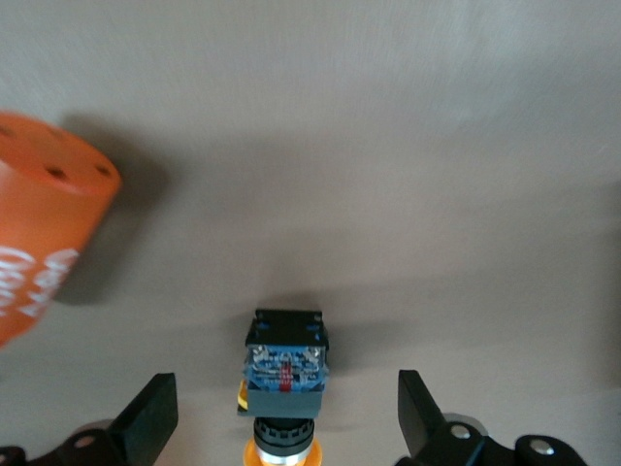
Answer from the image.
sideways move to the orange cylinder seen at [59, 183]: 0.072 metres to the left
